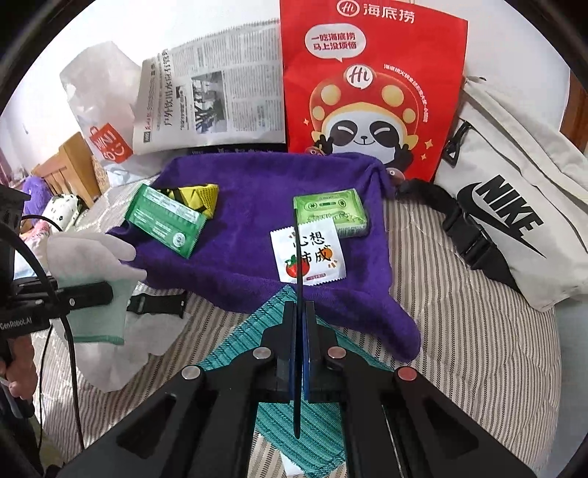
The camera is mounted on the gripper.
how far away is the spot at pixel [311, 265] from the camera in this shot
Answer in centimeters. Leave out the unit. 21
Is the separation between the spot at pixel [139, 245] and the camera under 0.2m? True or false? false
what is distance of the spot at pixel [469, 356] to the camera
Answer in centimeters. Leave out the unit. 16
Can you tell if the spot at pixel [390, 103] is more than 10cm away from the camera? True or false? true
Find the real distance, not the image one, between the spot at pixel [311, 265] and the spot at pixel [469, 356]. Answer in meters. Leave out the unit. 0.19
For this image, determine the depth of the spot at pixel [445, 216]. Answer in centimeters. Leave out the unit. 27
